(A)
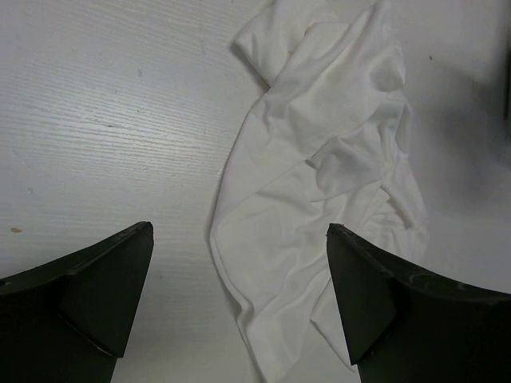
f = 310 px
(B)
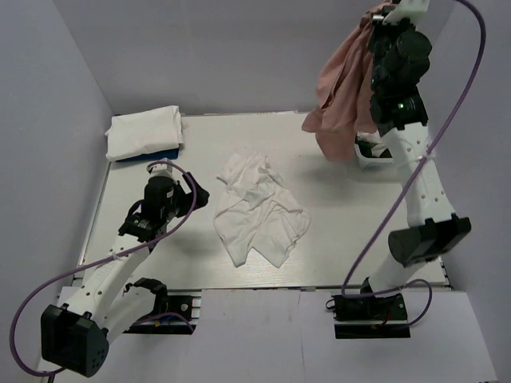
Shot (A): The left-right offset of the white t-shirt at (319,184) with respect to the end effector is 3 in right.
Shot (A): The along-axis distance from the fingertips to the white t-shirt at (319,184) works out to 6 in.
